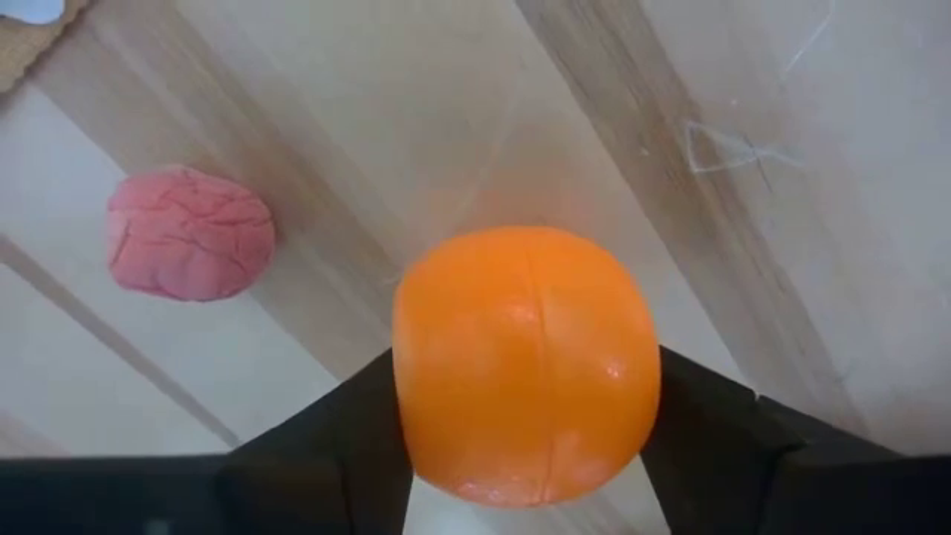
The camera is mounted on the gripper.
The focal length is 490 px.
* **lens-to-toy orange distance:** 7.2 cm
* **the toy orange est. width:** 4.3 cm
